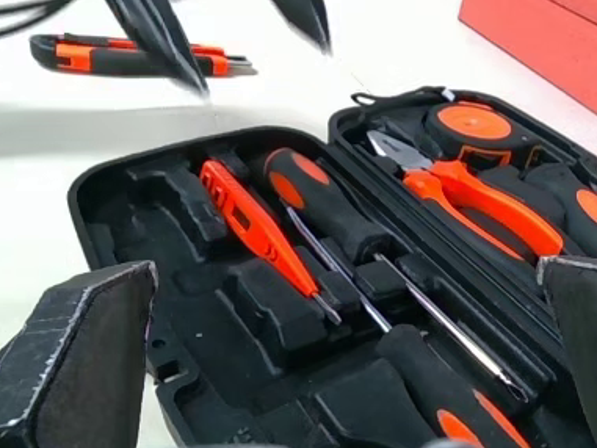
the spot at (528,216) depth value - 0.292 meters
the spot at (165,423) distance from viewpoint - 0.214 meters
farther one between the spot at (478,381) and the spot at (519,262) - The spot at (519,262)
the spot at (528,216) to the spot at (165,423) dist - 0.189 meters
depth to the spot at (550,234) - 0.283 meters
the spot at (478,381)–the spot at (18,115) distance - 0.305 meters
